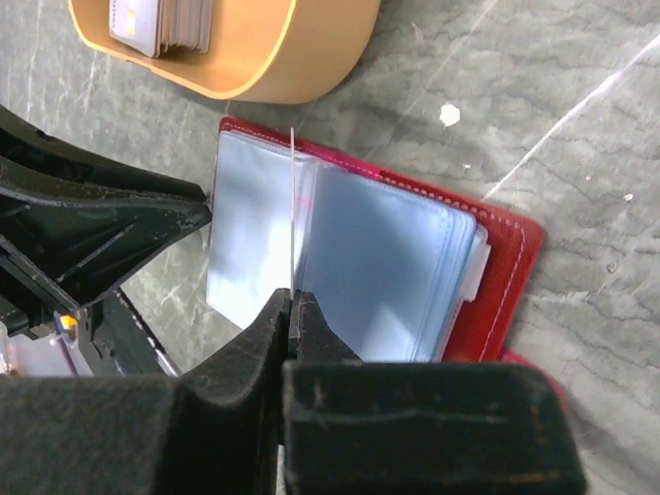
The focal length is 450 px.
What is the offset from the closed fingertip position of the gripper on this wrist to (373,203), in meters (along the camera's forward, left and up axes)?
(0.011, -0.027, 0.034)

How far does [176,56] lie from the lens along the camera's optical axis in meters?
0.219

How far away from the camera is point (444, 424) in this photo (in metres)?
0.031

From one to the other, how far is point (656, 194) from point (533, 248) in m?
0.031

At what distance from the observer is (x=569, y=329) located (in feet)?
0.420

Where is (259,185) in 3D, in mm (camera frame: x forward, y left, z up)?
(201, 32, 28)

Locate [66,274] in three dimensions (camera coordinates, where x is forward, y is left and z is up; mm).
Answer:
(199, 121, -13)

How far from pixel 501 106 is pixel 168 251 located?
9.03 inches

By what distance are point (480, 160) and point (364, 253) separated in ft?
0.170

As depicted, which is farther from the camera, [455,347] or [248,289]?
[248,289]

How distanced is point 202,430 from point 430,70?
13.4 centimetres

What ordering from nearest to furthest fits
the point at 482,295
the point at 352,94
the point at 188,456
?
the point at 188,456, the point at 482,295, the point at 352,94

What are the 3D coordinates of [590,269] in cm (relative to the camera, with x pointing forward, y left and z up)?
(12.2, -7.0, -0.6)

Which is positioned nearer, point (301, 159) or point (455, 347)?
point (455, 347)

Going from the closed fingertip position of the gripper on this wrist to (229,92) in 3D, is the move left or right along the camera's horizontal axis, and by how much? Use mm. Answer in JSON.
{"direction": "left", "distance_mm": 22}

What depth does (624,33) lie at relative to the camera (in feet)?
0.357

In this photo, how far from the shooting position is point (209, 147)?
0.239 meters

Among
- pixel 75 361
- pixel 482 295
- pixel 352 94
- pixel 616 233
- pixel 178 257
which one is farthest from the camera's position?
pixel 75 361

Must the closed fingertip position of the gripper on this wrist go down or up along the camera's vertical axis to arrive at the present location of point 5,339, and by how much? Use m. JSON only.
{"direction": "down", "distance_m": 0.157}

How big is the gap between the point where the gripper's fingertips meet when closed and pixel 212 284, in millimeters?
101

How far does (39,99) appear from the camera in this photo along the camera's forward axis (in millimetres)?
445

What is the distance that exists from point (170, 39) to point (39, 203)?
97 millimetres

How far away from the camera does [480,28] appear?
0.433 feet

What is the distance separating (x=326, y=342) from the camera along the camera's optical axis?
9.6cm

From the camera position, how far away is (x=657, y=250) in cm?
11.1

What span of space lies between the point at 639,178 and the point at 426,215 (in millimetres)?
57

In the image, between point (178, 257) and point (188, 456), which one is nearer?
point (188, 456)
